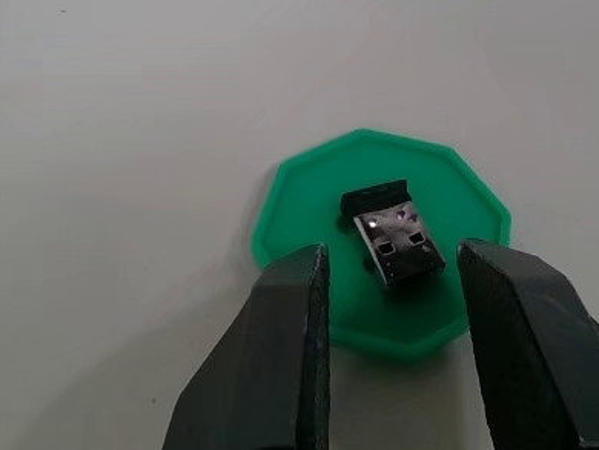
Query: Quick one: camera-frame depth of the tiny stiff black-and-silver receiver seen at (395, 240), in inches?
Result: about 4.4 in
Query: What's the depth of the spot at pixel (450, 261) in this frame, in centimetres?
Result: about 11.4 cm
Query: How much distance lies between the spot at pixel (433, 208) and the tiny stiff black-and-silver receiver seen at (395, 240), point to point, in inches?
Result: about 0.6 in
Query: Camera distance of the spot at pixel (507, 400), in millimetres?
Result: about 76 mm
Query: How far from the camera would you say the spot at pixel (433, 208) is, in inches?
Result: about 4.8 in
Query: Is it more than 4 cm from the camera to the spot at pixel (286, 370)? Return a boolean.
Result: true
